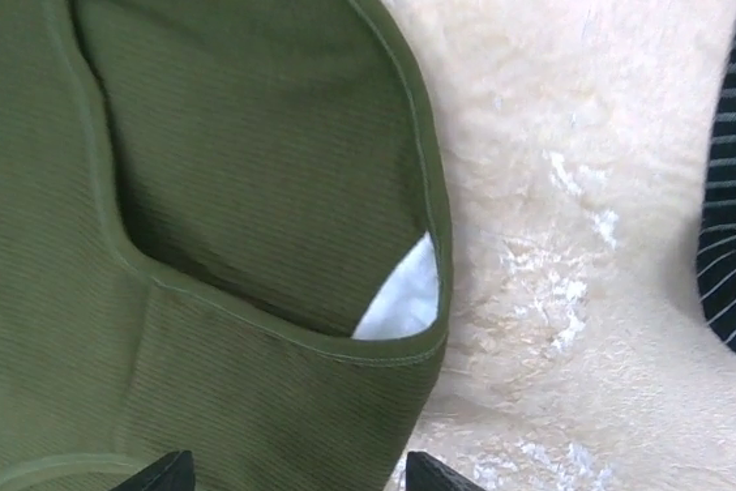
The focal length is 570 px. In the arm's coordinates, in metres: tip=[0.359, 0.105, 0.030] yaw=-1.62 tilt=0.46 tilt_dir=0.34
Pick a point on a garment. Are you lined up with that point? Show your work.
Garment: pixel (118, 188)
Spot straight below the gripper: (313, 415)
Offset right in the image ≈ -0.056 m
Offset up in the image ≈ 0.066 m
Image right, in the arm's axes = (cos(yaw), sin(yaw)) = (cos(-1.62), sin(-1.62)) = (-0.049, -0.999)
Image up, in the arm's axes = (-sin(yaw), cos(yaw)) = (0.999, -0.049)
Move = offset right × image right + offset up × image up = -0.056 × (-0.049, -0.999) + 0.066 × (0.999, -0.049) = (0.069, 0.053) m
Goal = tip + move = (0.359, 0.105) + (0.069, 0.053) = (0.428, 0.158) m
Distance to move = √(0.069² + 0.053²) = 0.087 m
Lined up (within 0.02 m)? 0.087 ≥ 0.02, so no
